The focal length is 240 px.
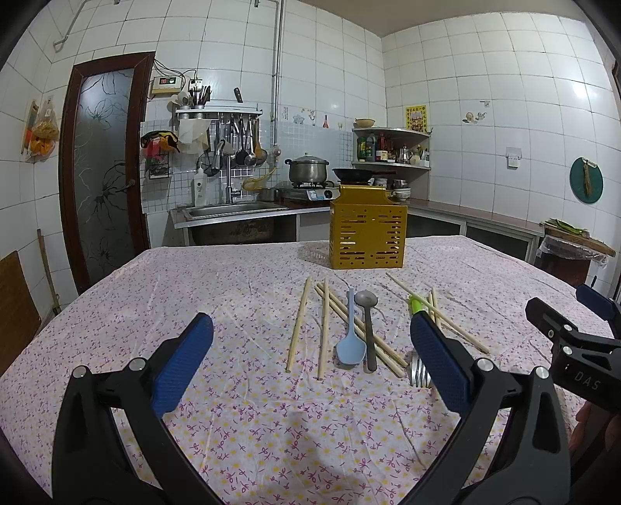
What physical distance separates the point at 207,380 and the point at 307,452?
117 millimetres

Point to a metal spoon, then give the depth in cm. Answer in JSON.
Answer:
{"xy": [368, 311], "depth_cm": 30.5}

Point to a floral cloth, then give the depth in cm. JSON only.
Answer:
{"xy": [233, 295], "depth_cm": 35.6}

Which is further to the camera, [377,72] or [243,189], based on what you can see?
[377,72]

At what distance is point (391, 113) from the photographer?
2.135 m

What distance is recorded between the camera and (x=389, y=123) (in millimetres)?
2196

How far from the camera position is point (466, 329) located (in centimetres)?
25.5

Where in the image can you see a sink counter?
(233, 212)

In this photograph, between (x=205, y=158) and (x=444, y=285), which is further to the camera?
(x=205, y=158)

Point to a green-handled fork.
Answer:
(418, 367)

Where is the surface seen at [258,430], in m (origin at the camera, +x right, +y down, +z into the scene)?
(-0.040, 0.140, 0.141)

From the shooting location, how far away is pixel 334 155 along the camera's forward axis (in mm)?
1955

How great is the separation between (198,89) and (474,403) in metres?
1.688

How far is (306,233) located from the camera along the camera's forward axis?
4.292ft

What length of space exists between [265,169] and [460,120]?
1712mm

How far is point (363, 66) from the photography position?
187.2 centimetres

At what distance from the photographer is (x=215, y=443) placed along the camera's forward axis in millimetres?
123

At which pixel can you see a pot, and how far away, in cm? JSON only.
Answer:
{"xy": [309, 171], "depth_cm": 140.8}

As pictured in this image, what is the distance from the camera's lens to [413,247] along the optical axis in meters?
0.591

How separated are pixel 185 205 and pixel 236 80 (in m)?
0.933

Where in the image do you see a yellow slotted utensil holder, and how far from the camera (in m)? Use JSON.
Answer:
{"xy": [368, 233], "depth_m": 0.454}

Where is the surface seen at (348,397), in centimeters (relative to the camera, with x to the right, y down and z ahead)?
(3.3, 13.0, 17.7)

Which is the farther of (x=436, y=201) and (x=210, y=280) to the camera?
(x=436, y=201)
